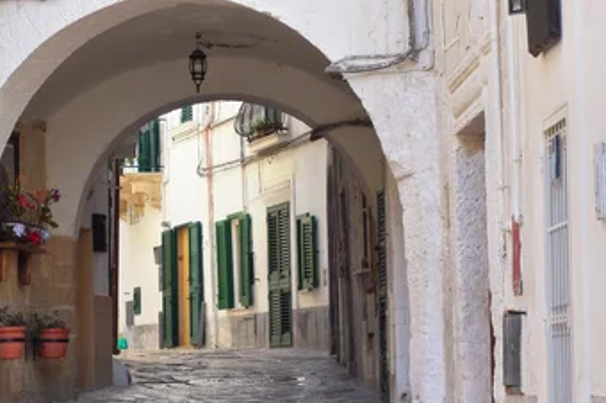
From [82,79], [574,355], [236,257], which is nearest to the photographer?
[574,355]

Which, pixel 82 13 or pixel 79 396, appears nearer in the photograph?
pixel 82 13

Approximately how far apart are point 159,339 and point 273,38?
1788 cm

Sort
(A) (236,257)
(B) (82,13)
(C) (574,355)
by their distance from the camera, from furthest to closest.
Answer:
(A) (236,257), (B) (82,13), (C) (574,355)

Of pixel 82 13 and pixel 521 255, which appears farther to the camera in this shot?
pixel 82 13

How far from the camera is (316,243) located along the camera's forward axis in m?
25.7

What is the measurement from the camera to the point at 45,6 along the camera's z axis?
42.4ft

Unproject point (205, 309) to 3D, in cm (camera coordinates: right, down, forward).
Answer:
(-181, 202, 3147)

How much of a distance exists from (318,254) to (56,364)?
29.8ft

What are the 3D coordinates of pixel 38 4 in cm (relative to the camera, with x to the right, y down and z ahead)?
(-204, -152, 1293)

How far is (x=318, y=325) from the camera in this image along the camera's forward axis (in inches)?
1004

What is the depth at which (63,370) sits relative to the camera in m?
17.3

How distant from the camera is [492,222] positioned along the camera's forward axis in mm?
9715

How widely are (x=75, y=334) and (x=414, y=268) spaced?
6760 mm

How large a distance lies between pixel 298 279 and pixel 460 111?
15.4 metres

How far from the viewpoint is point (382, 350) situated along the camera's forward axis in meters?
16.4

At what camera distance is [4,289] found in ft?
51.1

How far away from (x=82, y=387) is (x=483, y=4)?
965 centimetres

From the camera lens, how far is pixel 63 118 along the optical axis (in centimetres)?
1724

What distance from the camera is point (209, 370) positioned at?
22.2m

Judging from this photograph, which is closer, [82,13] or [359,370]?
[82,13]

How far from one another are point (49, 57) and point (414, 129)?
2.96 metres

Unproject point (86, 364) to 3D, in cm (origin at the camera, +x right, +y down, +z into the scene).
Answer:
(-239, 180, 1851)
